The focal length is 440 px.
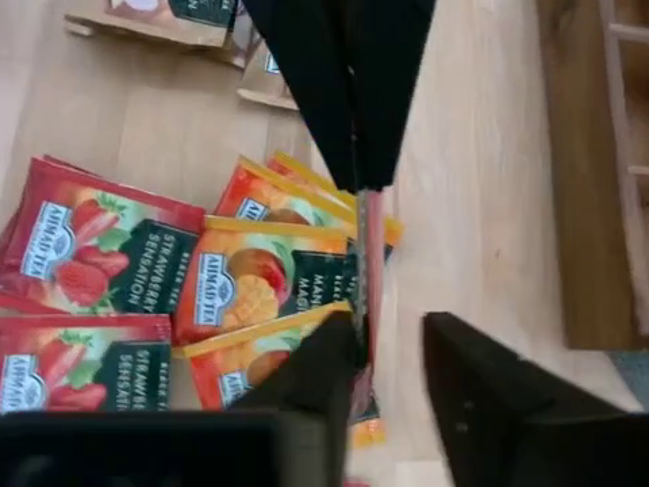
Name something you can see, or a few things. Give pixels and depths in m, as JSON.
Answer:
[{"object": "wooden tray", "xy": [587, 203], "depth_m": 0.216}]

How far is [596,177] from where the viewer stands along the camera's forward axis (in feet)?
0.689

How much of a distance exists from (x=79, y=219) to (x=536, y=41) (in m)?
0.277

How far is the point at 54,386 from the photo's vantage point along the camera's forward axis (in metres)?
0.187

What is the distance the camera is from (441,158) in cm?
24.3

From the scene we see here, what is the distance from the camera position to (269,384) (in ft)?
0.221

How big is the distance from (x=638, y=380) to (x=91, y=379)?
269mm

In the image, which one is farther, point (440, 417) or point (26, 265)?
point (26, 265)

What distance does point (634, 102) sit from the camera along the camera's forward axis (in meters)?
0.257

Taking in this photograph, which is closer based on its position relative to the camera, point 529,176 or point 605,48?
point 605,48

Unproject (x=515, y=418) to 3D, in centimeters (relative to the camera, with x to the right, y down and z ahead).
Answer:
(2.6, 2.4, 5.8)

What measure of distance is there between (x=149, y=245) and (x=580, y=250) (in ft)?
0.688

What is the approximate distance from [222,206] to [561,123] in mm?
190

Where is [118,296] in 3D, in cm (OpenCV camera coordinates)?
(-9.0, 2.3, 19.7)

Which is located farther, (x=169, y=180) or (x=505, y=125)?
(x=505, y=125)

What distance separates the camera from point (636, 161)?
0.249 m

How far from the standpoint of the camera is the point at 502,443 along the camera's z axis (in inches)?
2.45

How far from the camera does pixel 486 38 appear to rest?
266mm
